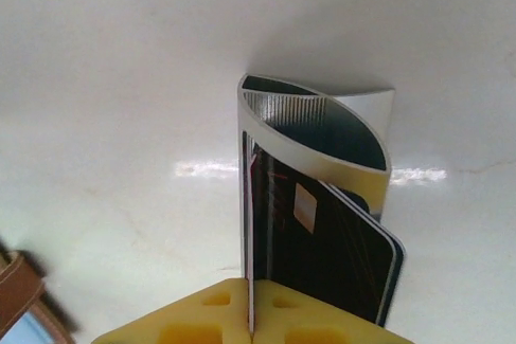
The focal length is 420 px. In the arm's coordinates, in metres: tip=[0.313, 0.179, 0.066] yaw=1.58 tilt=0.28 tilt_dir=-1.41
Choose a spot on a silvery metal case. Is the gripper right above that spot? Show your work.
Silvery metal case: at (315, 162)
Where the gripper would land: (265, 266)
Gap right in the picture ≈ 0.009 m
Gap up in the picture ≈ 0.028 m
Picture right, in the arm's axes = (cos(yaw), sin(yaw)) = (cos(1.58), sin(1.58)) = (-0.009, 1.000)
Picture up, in the arm's axes = (-sin(yaw), cos(yaw)) = (-1.000, -0.009)
Move = gap right * picture right + gap up * picture up = 0.009 * (-0.009, 1.000) + 0.028 * (-1.000, -0.009) = (-0.028, 0.009) m
New position = tip + move = (0.313, 0.179) + (-0.028, 0.009) = (0.285, 0.188) m
Length of the move = sqrt((-0.028)^2 + 0.009^2) = 0.029 m
Lined up (within 0.02 m)? 0.029 >= 0.02, so no
